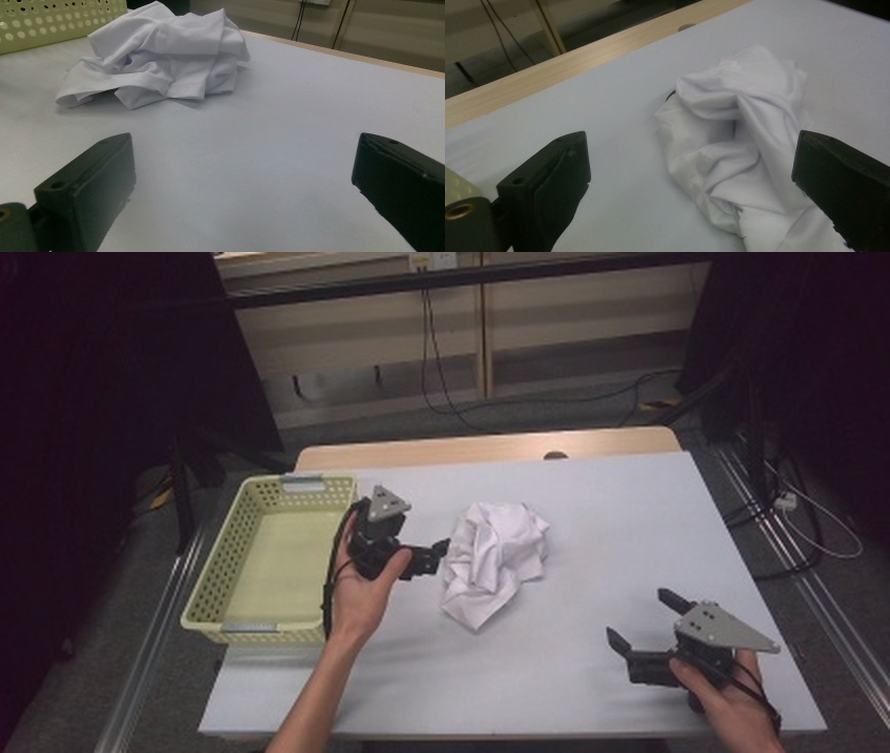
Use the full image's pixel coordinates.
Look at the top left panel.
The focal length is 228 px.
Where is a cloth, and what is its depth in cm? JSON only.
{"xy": [157, 51], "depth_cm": 24.1}
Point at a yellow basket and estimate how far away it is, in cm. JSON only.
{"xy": [57, 20], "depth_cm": 37.1}
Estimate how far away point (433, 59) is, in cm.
117.1
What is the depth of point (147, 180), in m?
0.17
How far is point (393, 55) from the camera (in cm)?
124.0
